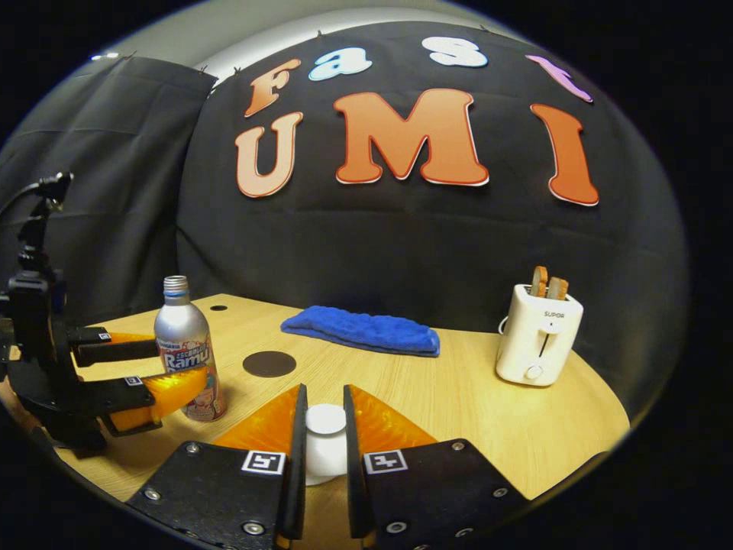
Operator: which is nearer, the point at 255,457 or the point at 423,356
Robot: point at 255,457
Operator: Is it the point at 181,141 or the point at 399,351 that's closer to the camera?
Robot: point at 399,351
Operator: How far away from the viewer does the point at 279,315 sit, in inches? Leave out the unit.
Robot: 25.0
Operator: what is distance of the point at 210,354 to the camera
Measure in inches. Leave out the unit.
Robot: 8.1
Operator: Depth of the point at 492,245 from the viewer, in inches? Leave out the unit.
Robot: 18.6
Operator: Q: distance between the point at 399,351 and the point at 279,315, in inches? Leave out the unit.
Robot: 14.0
